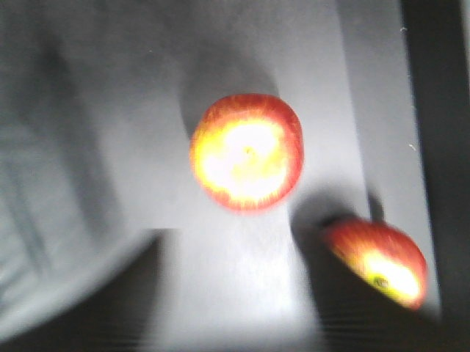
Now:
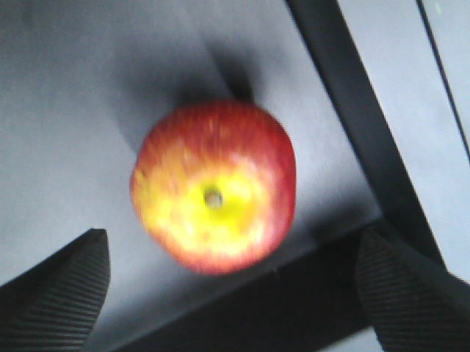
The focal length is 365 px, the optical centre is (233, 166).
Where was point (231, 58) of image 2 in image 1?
[377, 205]
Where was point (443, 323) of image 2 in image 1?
on the gripper
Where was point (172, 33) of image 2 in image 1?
[347, 180]
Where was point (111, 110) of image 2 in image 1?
[287, 212]
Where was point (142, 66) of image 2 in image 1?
[320, 192]
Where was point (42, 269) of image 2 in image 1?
on the gripper
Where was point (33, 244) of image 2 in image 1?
[191, 284]
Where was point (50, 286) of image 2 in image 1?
on the gripper
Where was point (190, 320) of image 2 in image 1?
out of view
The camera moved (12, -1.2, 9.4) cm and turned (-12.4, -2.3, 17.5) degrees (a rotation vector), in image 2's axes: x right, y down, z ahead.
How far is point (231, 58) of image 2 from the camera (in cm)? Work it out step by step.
In image 1: (377, 205)
Lens distortion: small
Without the rotation = (377, 205) rotated by (12.4, 2.3, -17.5) degrees = (389, 78)
Shift in x = 389 − 231 = 158 px
Pixels from centre = 389 − 233 = 156 px
Depth = (focal length × move right − pixels from centre × move ahead) ÷ shift = (365 × 12 − 156 × 9.4) ÷ 158 = (4380 − 1466.4) ÷ 158 = 2913.6 ÷ 158 = 18.4 cm
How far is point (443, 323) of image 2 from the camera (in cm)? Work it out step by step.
In image 1: it moves with the camera, so can't triangulate
Depth by eye ≈ 7.1 cm
